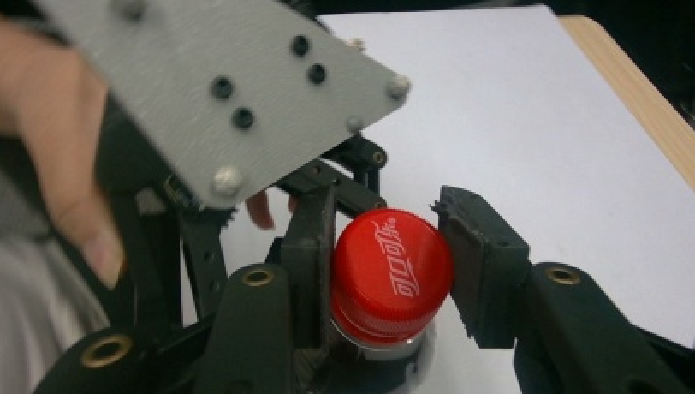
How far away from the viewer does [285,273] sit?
0.228 feet

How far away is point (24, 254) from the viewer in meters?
0.326

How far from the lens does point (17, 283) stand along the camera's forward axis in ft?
0.955

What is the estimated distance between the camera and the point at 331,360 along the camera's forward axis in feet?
0.429

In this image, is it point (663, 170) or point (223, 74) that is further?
point (663, 170)

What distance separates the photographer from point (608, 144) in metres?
0.393

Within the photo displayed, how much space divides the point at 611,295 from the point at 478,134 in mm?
187

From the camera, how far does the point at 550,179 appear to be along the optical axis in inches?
14.25

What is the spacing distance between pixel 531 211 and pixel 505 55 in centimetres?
21.9

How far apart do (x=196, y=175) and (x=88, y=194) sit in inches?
2.91

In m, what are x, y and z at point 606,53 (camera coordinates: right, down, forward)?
(0.358, -0.197, 0.502)

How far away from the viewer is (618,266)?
1.050ft

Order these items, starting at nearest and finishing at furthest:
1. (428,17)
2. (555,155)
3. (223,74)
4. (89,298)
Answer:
(223,74) < (89,298) < (555,155) < (428,17)

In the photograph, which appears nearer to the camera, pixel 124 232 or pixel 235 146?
pixel 235 146

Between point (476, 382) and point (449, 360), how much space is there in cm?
2.3

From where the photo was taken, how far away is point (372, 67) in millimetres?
95

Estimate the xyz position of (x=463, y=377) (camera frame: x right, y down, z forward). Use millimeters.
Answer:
(82, 128, 263)

